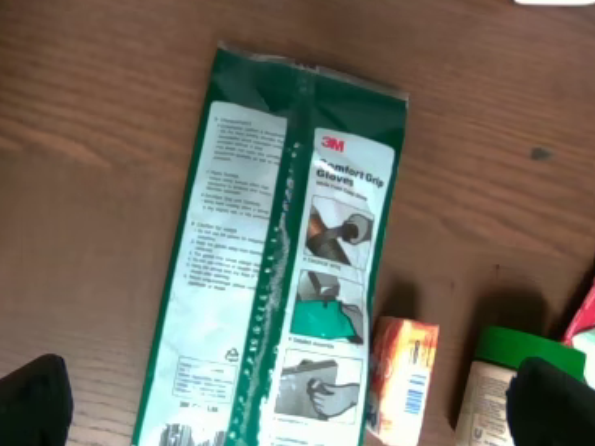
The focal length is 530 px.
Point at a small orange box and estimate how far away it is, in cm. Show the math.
Location: (406, 338)
Opposite edges: (388, 444), (409, 319)
Apparent span = sqrt((409 - 388)**2 + (444 - 319)**2) = 127 px
Actual span ~ 7.5 cm
Depth = focal length * actual span / apparent span = 530 * 7.5 / 127 = 31.3 cm
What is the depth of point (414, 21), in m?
0.42
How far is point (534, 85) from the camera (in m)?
0.42
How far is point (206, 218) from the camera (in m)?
0.32
